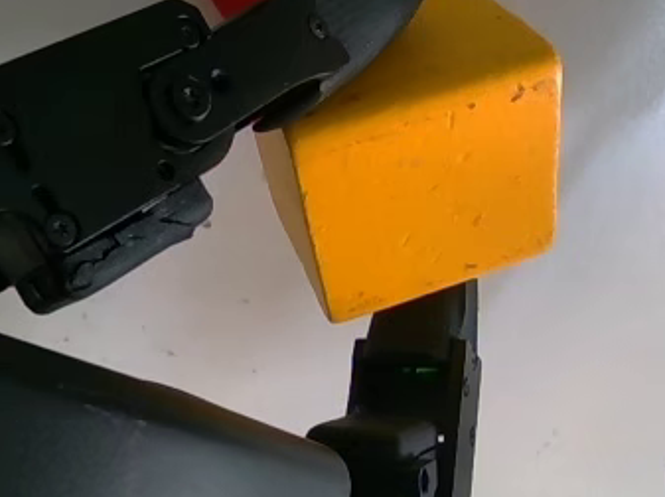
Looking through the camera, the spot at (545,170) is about 5.7 inches away.
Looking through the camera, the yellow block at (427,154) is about 5.3 inches away.
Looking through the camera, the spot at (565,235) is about 11.8 inches away.
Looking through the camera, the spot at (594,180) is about 11.2 inches away.
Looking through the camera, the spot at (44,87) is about 3.2 inches away.
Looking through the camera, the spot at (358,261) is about 5.5 inches away.
